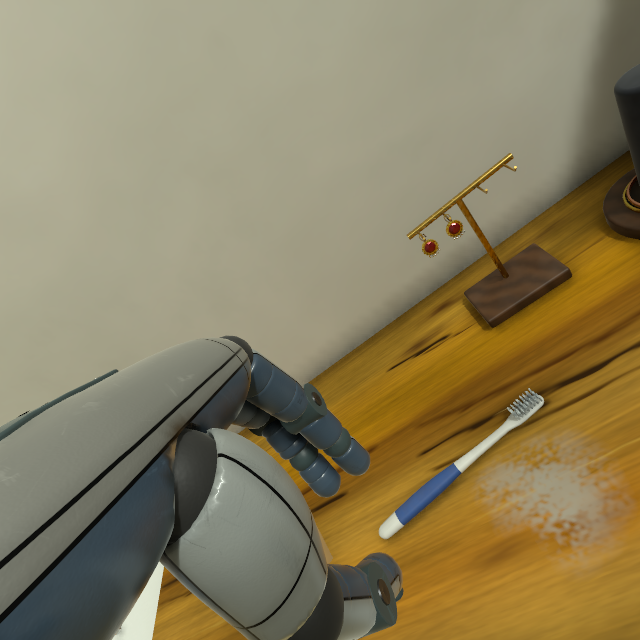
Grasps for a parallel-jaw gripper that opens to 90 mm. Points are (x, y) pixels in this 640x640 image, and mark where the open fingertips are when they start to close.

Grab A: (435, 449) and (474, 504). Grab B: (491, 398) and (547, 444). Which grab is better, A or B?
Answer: A

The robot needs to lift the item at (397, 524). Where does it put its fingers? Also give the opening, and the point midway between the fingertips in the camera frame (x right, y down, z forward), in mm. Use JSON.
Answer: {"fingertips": [[448, 454], [471, 484]], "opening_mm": 34, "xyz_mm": [124, 132, 338]}

